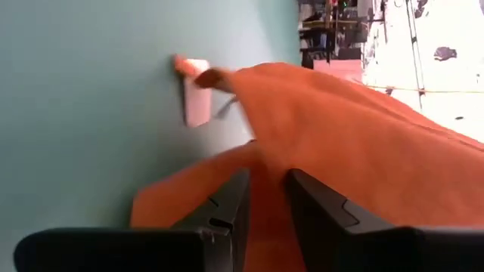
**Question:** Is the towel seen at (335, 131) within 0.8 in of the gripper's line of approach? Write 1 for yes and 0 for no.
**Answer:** 0

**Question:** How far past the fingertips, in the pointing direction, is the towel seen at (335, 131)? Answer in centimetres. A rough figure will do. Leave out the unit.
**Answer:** 2

